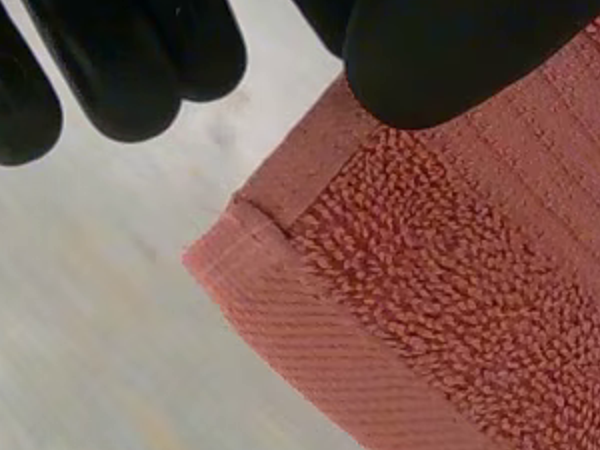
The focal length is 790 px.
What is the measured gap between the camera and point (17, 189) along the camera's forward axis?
2.056 ft

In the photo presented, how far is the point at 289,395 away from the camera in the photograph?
1.691ft

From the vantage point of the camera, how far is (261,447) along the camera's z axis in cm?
50.5

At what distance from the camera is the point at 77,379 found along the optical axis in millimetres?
550

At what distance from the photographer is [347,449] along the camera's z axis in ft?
1.618

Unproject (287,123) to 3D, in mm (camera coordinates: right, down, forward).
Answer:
(-10, -78, 595)

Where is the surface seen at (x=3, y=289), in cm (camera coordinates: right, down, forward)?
(-22.9, 5.0, 59.3)

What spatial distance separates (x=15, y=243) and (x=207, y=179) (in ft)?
0.537

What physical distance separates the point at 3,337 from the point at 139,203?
0.465 ft

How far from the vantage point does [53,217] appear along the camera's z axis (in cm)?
60.9

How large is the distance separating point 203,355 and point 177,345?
2.1cm

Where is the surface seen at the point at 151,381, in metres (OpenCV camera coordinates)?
(-0.102, 0.105, 0.538)

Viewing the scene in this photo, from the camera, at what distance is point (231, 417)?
51.6 centimetres

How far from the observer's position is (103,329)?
56.0 centimetres

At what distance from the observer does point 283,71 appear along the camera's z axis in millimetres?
613
